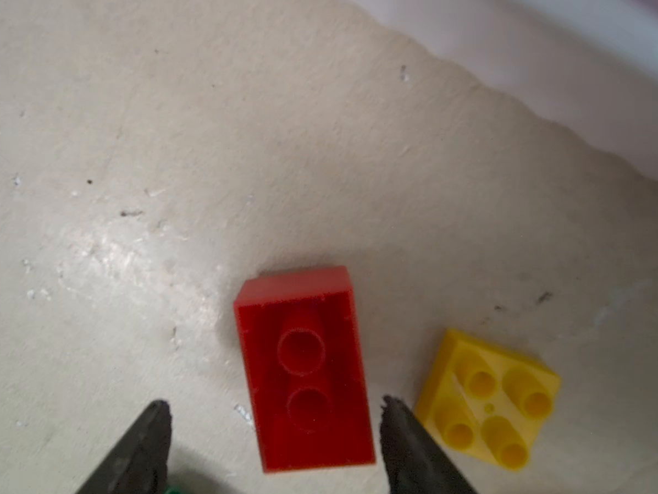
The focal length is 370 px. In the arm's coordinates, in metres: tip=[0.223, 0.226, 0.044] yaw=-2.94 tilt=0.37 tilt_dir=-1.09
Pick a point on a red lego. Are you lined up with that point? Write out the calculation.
Red lego: at (295, 310)
Going straight down, the gripper lands at: (277, 395)
Gap right in the image ≈ 0.005 m
Gap up in the image ≈ 0.024 m
Image right, in the arm's axes = (cos(yaw), sin(yaw)) = (cos(-2.94), sin(-2.94)) = (-0.980, -0.200)
Image up, in the arm's axes = (-sin(yaw), cos(yaw)) = (0.200, -0.980)
Move = gap right × image right + gap up × image up = 0.005 × (-0.980, -0.200) + 0.024 × (0.200, -0.980) = (0.000, -0.025) m
Goal = tip + move = (0.223, 0.226) + (0.000, -0.025) = (0.223, 0.201) m
Distance to move = √(0.000² + (-0.025)²) = 0.025 m
Lined up (within 0.02 m)? 0.025 ≥ 0.02, so no
